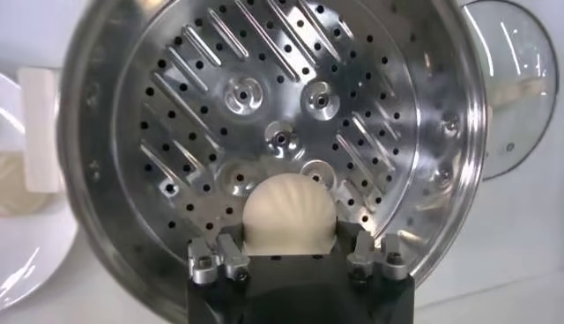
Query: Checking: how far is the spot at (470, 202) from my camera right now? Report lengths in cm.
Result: Its depth is about 23.8 cm.
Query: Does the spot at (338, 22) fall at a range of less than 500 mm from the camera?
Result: Yes
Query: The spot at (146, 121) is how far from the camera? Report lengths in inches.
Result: Approximately 9.7 in.
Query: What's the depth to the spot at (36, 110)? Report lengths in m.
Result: Looks like 0.184 m.
